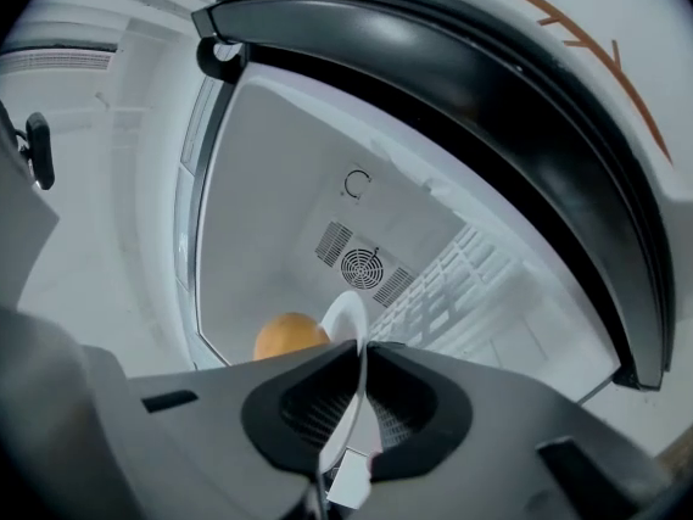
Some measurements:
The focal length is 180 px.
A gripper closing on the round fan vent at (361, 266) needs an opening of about 3.0 inches.
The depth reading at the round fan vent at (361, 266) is 12.8 inches.
